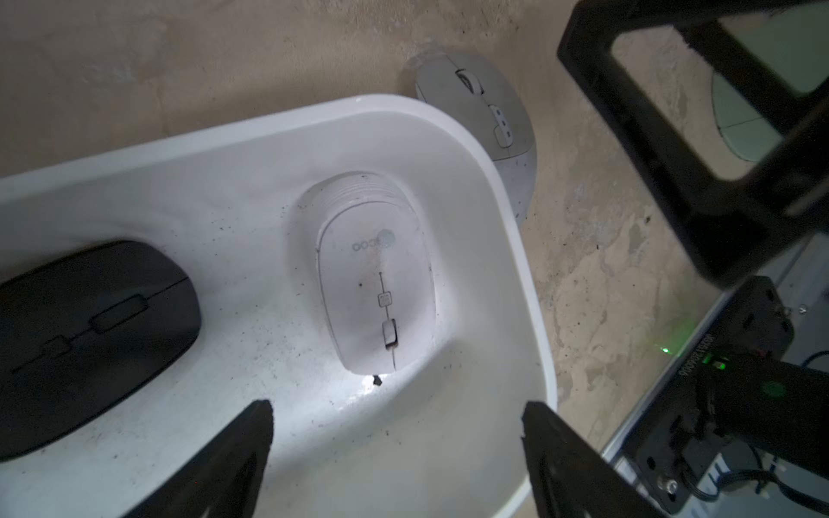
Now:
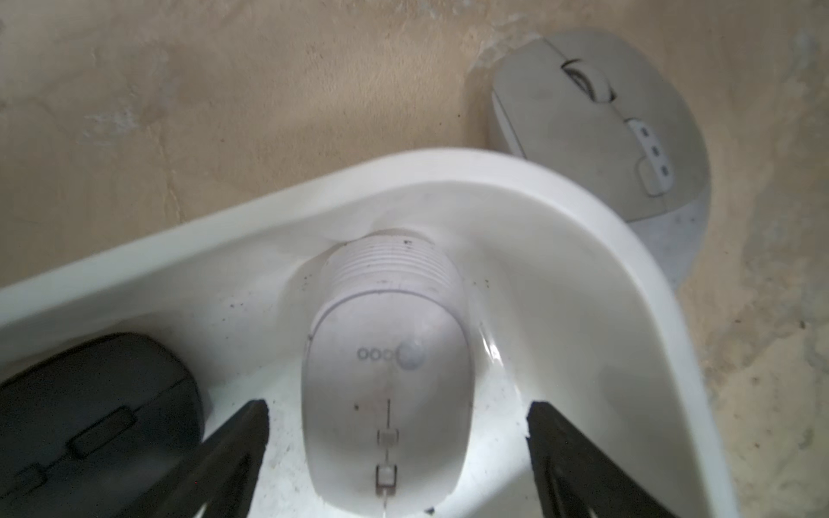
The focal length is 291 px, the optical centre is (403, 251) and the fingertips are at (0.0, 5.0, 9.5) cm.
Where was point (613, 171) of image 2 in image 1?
[482, 132]
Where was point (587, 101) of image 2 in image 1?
[468, 92]
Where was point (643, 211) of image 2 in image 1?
[499, 155]
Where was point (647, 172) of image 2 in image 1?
[499, 134]
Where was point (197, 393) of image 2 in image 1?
[195, 296]
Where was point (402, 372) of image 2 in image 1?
[384, 251]
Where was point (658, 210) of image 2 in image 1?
[506, 156]
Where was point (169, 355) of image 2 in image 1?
[172, 261]
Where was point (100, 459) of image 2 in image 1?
[117, 335]
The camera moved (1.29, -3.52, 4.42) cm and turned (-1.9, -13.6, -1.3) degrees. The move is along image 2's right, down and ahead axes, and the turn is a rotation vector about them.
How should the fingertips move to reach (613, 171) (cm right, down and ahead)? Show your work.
In image 1: (482, 132)
Lens distortion: small, but non-square pixels can throw off triangulation
Depth by eye ≈ 8.1 cm
Right of the camera = (x - centre x) · depth / focal length = (613 - 403) · 8.1 / 291 = 5.8 cm
Down from the camera = (y - centre y) · depth / focal length = (171 - 251) · 8.1 / 291 = -2.2 cm
From the fingertips = (right, down, depth) - fingertips = (5.8, -2.2, 8.1) - (0.0, 5.0, 9.5) = (5.8, -7.2, -1.4) cm
Between the fingers? no
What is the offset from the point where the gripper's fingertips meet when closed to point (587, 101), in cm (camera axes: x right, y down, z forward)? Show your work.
In image 1: (468, 92)
Lens distortion: small
Without the rotation = (468, 92) rotated by (1.9, 13.6, 1.3) degrees = (553, 67)
Shift in x = 553 - 587 = -34 px
Pixels from centre = 553 - 403 = 150 px
Depth = (focal length · move right - pixels from centre · move ahead) / shift = (291 · 1.29 - 150 · 4.42) / (-34) = (375.39 - 663) / (-34) = -287.61 / (-34) = 8.5 cm
Right of the camera ≈ 5.4 cm
Down from the camera ≈ -4.1 cm
From the fingertips = (right, down, depth) - fingertips = (5.4, -4.1, 8.5) - (0.0, 5.0, 9.5) = (5.4, -9.1, -1.0) cm
Between the fingers? no
